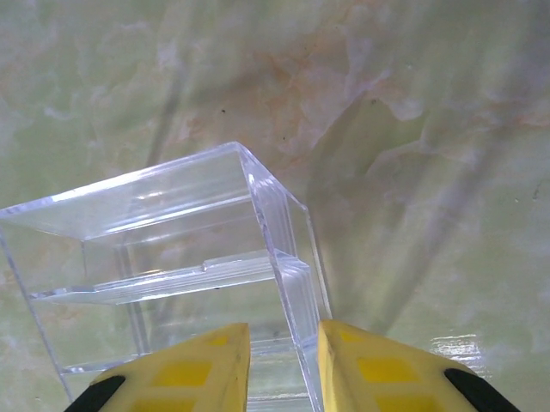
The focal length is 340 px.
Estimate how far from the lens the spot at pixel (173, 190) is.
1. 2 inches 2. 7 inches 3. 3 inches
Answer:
2.
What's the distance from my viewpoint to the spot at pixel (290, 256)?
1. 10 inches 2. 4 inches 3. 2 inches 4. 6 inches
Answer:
4.
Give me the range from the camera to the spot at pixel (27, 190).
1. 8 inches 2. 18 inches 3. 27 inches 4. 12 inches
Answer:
1.
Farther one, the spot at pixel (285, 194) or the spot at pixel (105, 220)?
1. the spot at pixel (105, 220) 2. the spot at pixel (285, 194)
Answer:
1.
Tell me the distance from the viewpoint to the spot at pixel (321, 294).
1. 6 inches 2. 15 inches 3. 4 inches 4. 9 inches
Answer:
1.
